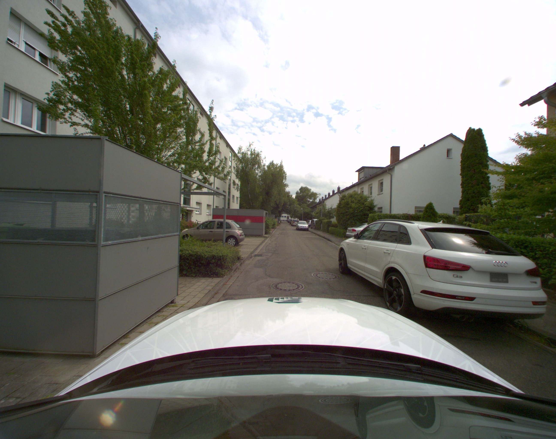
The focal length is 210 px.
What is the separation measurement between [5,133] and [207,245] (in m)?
4.52

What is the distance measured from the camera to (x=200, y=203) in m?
25.4

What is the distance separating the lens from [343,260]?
229 inches

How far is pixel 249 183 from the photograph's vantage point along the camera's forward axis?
3418 cm

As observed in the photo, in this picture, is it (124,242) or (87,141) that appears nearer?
(87,141)

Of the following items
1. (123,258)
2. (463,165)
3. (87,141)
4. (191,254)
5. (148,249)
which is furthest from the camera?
(463,165)

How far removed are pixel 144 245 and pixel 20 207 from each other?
1.18 m

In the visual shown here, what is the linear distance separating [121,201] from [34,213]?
0.79m

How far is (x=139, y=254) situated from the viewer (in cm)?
271

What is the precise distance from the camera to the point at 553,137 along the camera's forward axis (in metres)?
3.98

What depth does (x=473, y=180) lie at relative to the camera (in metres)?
14.8

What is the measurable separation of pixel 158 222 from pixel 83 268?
3.51 feet

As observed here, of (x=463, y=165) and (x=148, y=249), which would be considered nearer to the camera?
(x=148, y=249)

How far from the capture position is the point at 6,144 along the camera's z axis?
7.20ft

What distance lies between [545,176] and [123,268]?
26.1 feet

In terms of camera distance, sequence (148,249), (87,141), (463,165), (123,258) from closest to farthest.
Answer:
(87,141) → (123,258) → (148,249) → (463,165)

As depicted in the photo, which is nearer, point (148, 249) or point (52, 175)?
point (52, 175)

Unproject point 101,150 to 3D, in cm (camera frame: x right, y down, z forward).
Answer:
(-189, -70, 218)

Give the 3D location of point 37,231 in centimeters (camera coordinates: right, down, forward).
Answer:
(-256, 14, 218)

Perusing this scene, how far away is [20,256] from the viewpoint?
7.14 ft

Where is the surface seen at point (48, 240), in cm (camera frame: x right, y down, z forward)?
(-244, 23, 218)

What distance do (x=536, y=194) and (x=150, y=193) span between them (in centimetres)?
726

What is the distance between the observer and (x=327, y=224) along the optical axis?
25.1 meters
